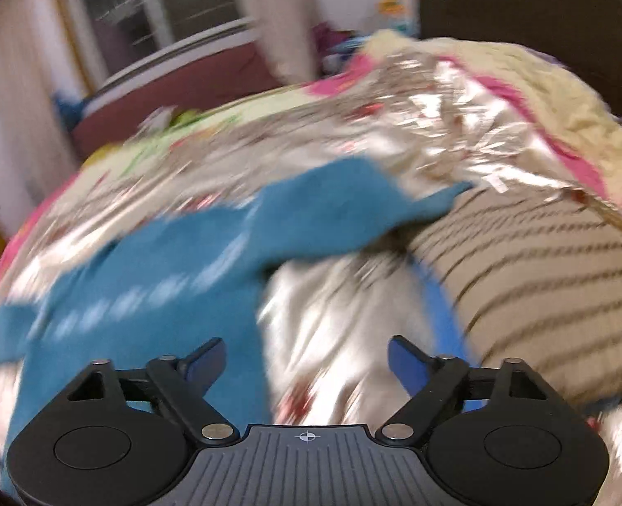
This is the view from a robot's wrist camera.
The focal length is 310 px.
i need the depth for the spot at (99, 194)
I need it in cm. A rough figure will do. 80 centimetres.
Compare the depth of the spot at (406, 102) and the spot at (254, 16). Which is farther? The spot at (254, 16).
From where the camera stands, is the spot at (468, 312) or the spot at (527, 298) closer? The spot at (527, 298).
